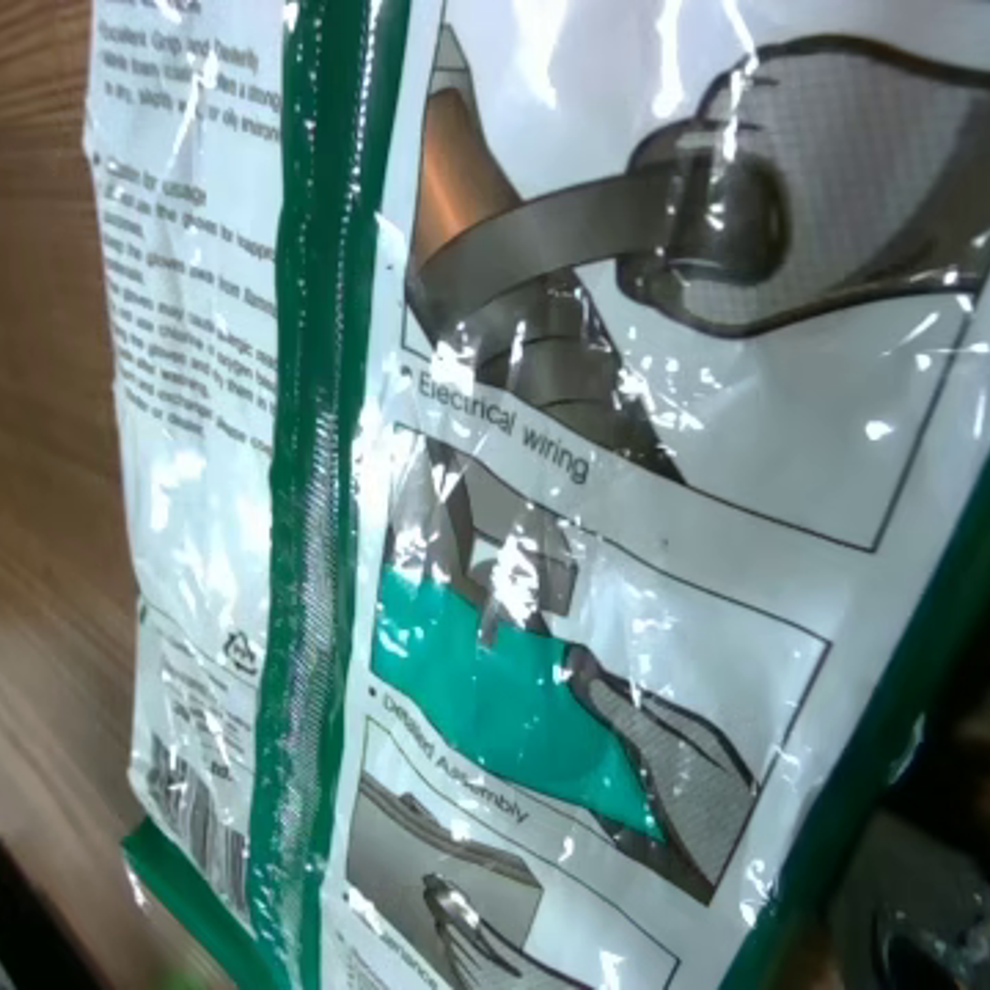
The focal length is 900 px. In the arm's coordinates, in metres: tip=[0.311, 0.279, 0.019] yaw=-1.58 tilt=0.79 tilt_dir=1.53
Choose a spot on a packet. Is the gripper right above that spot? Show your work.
Packet: at (633, 298)
Spot straight below the gripper: (510, 737)
Error right in the image ≈ 0.010 m
Error up in the image ≈ 0.054 m
Image right, in the arm's axes = (cos(yaw), sin(yaw)) = (cos(-1.58), sin(-1.58)) = (-0.009, -1.000)
Image up, in the arm's axes = (-sin(yaw), cos(yaw)) = (1.000, -0.009)
Move = error right × image right + error up × image up = 0.010 × (-0.009, -1.000) + 0.054 × (1.000, -0.009) = (0.054, -0.010) m
New position = tip + move = (0.311, 0.279) + (0.054, -0.010) = (0.365, 0.269) m
Distance to move = √(0.054² + (-0.010)²) = 0.055 m
Lined up (within 0.02 m)? 0.055 ≥ 0.02, so no
